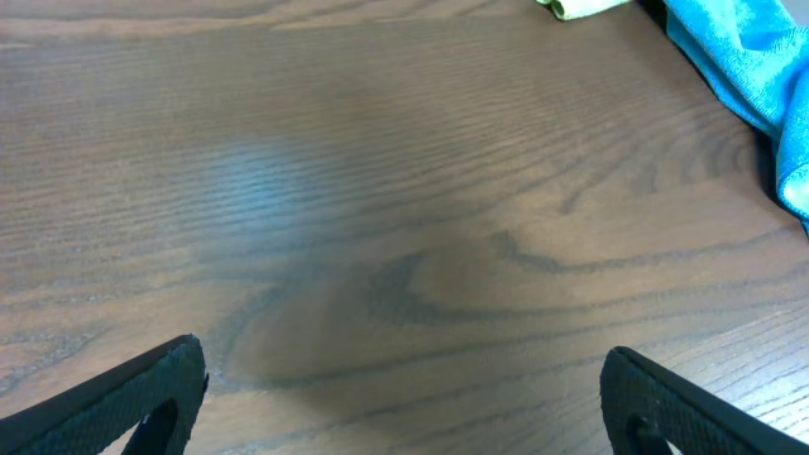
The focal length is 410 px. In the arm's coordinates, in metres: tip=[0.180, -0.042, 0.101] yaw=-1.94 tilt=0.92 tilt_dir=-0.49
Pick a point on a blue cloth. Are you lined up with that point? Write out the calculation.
Blue cloth: pixel (740, 38)
Spot straight below the gripper: (363, 407)
Gap right in the image: about 0.287 m
Gap up in the image: about 0.275 m
Image right, in the arm's axes = (cos(yaw), sin(yaw)) = (cos(-1.94), sin(-1.94)) = (-0.361, -0.933)
Image up, in the arm's axes = (-sin(yaw), cos(yaw)) = (0.933, -0.361)
Move = gap right * image right + gap up * image up = 0.287 * (-0.361, -0.933) + 0.275 * (0.933, -0.361) = (0.153, -0.367) m
New position = tip + move = (0.180, -0.042) + (0.153, -0.367) = (0.333, -0.409) m
Length of the move = sqrt(0.153^2 + (-0.367)^2) = 0.398 m
Lined up (within 0.02 m)? 0.398 >= 0.02, so no
